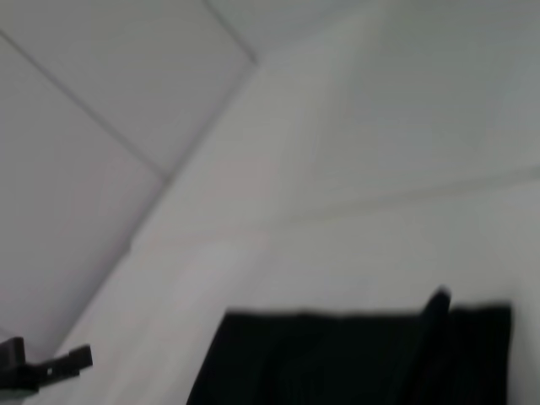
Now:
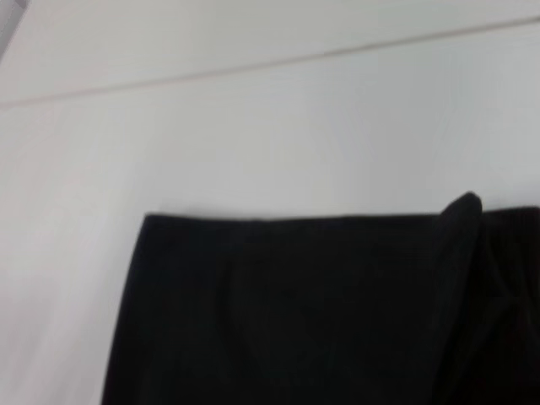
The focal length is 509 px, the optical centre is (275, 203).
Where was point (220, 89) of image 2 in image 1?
[303, 230]
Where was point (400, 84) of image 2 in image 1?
[434, 221]
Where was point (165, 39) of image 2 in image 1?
[268, 197]
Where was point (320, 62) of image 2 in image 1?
[377, 208]
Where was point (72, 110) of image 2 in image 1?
[195, 251]
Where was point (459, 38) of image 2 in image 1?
[478, 186]
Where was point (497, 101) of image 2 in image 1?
[503, 230]
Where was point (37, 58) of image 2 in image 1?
[175, 215]
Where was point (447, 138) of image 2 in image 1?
[466, 258]
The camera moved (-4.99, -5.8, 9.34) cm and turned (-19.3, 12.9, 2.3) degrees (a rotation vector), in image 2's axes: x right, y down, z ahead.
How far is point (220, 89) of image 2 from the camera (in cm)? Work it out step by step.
Match in image 1: (303, 230)
Lens distortion: small
Without the rotation = (303, 230) rotated by (19.3, -12.9, -2.3) degrees = (183, 54)
Parallax in x = 183 - 220 = -37 px
Pixels from centre = 183 - 275 = -92 px
Depth = (focal length · move right - pixels from centre · move ahead) / parallax = (509 · (-4.99) - (-92) · 9.34) / (-37) = (-2539.91 - (-859.28)) / (-37) = -1680.63 / (-37) = 45.4 cm
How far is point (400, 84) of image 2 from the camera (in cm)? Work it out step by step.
Match in image 1: (434, 221)
Lens distortion: small
Without the rotation = (434, 221) rotated by (19.3, -12.9, -2.3) degrees = (315, 43)
Parallax in x = 315 - 400 = -85 px
Pixels from centre = 315 - 275 = 40 px
Depth = (focal length · move right - pixels from centre · move ahead) / parallax = (509 · (-4.99) - 40 · 9.34) / (-85) = (-2539.91 - 373.6) / (-85) = -2913.51 / (-85) = 34.3 cm
